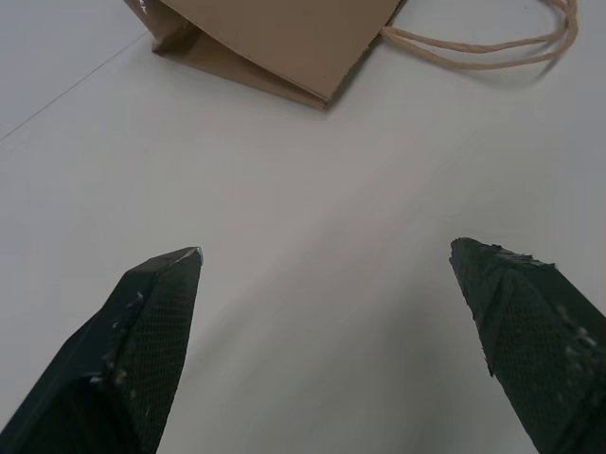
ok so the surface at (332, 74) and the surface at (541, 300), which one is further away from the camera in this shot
The surface at (332, 74)
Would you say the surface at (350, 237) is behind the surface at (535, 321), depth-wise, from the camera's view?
Yes
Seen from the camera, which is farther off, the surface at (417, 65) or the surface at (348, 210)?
The surface at (417, 65)
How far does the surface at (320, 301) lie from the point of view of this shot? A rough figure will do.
163mm
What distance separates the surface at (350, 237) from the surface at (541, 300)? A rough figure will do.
112mm
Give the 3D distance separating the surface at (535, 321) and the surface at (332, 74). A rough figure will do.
179mm
